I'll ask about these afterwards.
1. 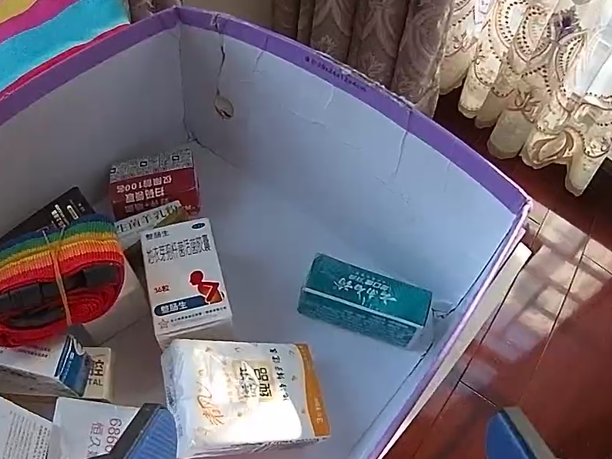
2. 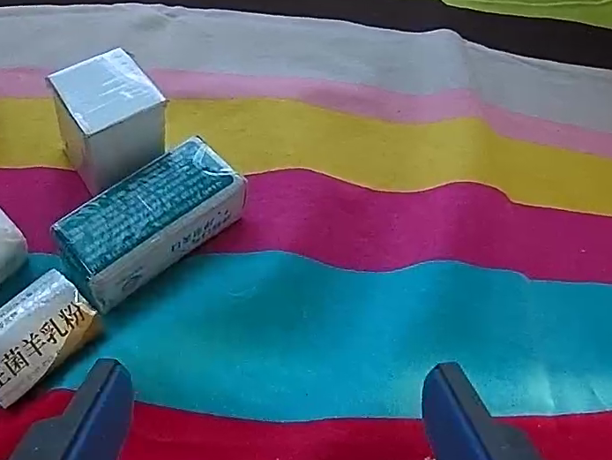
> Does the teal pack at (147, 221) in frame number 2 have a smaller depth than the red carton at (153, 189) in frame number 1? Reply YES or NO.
YES
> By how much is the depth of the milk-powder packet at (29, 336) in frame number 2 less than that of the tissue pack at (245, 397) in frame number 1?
5.1 cm
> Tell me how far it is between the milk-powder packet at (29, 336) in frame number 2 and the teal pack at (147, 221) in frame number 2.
5.7 cm
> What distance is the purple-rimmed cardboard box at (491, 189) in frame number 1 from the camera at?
21.0 cm
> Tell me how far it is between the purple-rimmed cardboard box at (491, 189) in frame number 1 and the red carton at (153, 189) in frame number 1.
20.0 cm
